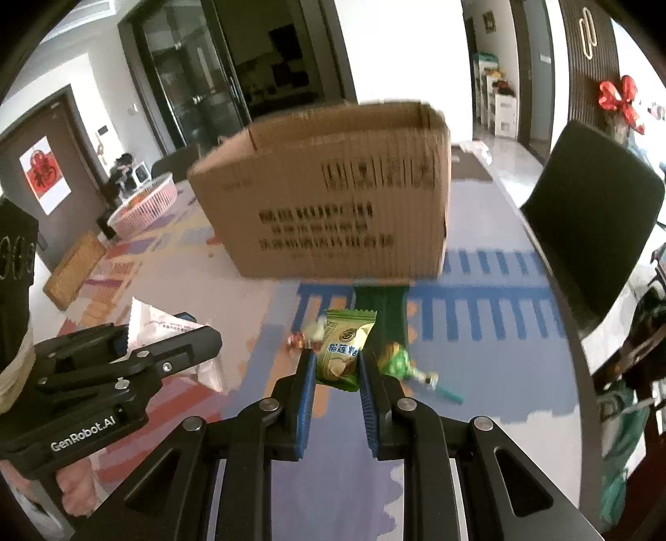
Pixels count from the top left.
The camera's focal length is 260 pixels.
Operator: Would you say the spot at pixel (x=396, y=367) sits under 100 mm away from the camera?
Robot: no
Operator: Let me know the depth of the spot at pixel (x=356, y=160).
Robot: roughly 163 mm
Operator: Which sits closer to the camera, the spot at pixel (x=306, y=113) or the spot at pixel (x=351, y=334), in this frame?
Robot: the spot at pixel (x=351, y=334)
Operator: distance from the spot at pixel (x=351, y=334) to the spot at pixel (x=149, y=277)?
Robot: roughly 430 mm
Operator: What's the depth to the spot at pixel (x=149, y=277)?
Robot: roughly 372 mm
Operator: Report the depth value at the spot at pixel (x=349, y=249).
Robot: roughly 234 mm
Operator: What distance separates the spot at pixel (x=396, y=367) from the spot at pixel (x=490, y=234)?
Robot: roughly 217 mm
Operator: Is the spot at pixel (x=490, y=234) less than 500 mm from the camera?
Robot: yes
